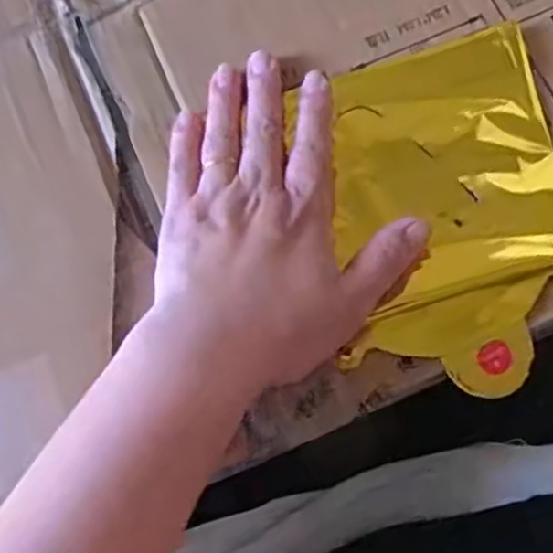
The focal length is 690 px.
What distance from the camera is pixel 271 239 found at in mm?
291

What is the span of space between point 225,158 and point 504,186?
132 millimetres

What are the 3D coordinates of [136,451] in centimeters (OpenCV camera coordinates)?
(-4.7, 5.8, 23.9)

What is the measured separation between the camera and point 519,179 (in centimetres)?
32.3

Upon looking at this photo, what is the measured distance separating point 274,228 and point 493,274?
10.4 cm

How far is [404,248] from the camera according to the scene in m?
0.306

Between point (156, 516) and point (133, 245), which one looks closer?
point (156, 516)

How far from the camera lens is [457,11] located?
1.164 feet

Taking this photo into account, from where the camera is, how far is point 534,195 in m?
0.319

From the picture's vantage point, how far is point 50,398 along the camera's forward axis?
0.308m

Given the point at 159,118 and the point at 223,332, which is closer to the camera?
the point at 223,332

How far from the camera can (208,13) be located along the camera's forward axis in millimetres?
365

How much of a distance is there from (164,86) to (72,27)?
6.2 cm

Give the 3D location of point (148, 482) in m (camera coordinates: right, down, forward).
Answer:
(-0.043, 0.070, 0.242)

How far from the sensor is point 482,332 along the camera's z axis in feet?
1.012

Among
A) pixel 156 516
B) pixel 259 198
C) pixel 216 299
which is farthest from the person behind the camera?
pixel 259 198

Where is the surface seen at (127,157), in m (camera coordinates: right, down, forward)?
(-0.074, -0.059, 0.346)

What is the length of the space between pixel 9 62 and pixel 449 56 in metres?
0.227

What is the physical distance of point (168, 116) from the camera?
351mm

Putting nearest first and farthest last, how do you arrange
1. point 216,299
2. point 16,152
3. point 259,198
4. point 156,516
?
point 156,516 < point 216,299 < point 259,198 < point 16,152

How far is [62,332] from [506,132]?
0.746ft

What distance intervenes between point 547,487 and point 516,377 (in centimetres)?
23.4
